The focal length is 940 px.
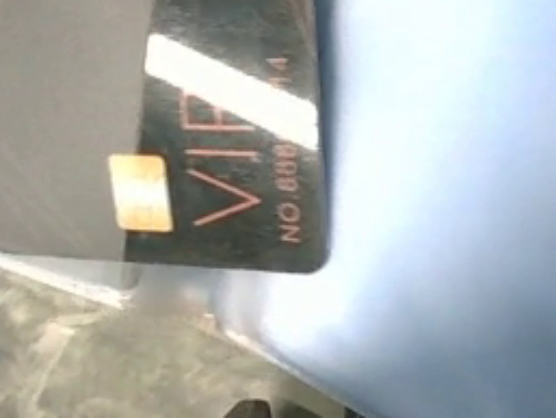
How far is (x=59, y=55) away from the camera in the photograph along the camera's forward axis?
12.8 cm

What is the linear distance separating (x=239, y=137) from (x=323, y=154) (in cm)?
1.1

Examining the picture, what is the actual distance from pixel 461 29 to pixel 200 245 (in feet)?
0.146

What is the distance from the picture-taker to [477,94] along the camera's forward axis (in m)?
0.112

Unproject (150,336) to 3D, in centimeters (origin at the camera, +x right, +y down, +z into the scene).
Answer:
(-2.1, 2.2, 16.0)

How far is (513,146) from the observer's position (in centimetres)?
11.1

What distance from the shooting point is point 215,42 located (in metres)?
0.120

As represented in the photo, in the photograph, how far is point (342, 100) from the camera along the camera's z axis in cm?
12.0

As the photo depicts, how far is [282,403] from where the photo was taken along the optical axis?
0.155m

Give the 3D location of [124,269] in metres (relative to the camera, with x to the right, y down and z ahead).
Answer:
(-0.023, 0.009, 0.142)

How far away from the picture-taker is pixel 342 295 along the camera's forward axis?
0.126 metres

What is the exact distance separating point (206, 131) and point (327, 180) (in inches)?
0.66

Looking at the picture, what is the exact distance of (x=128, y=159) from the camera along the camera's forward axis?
5.04 inches

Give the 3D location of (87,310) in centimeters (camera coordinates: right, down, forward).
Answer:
(-3.2, 1.8, 16.3)

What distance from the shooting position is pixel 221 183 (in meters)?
0.125
